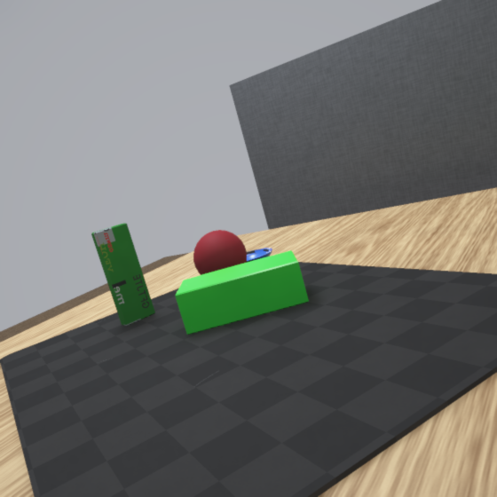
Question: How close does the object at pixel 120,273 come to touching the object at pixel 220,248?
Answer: 52 mm

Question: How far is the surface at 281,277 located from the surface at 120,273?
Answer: 144 mm

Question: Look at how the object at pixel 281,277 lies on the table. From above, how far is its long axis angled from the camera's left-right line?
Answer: 1°

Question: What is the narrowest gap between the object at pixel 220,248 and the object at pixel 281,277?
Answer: 61 mm

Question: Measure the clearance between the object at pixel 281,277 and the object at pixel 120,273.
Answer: 55 mm

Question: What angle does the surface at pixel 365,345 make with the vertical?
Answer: 90°

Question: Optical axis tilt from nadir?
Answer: 81°

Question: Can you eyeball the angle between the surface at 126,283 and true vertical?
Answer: 0°

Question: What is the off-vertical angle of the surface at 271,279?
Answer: 0°

